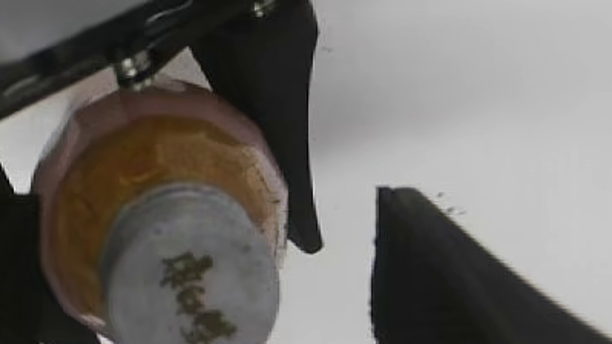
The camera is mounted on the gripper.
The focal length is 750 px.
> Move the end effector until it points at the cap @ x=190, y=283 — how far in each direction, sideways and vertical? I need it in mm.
4 mm left; 2 mm down.
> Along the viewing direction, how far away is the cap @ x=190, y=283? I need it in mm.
About 117 mm.
